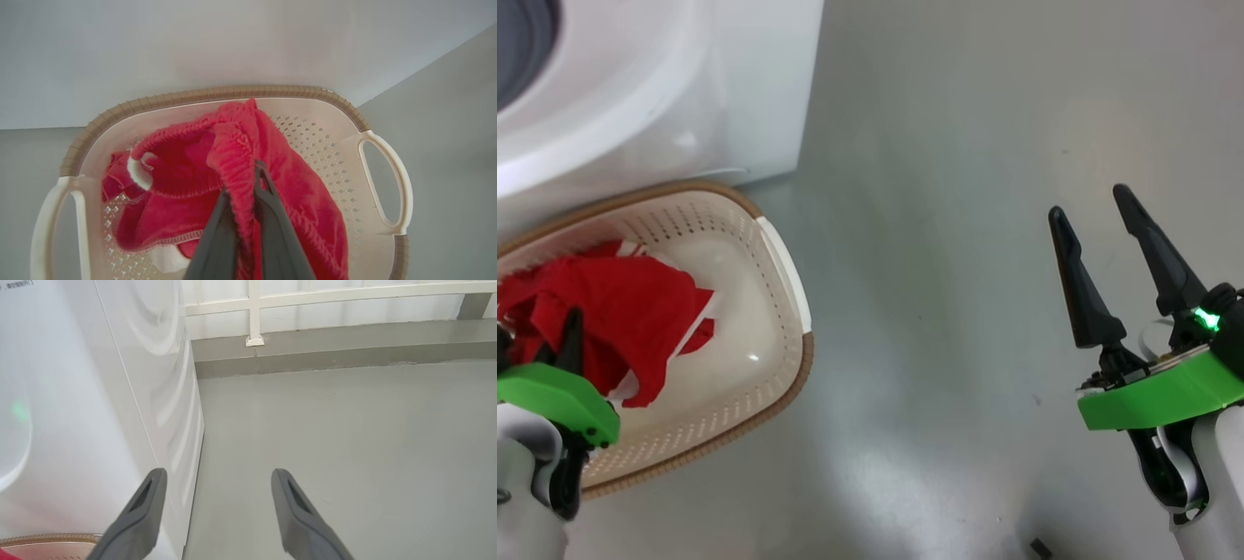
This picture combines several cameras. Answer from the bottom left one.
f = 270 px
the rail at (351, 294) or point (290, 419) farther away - the rail at (351, 294)
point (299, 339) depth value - 101.5 cm
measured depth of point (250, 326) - 90.3 cm
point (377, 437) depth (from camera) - 67.3 cm
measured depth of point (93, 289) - 19.0 cm
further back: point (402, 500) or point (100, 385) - point (402, 500)
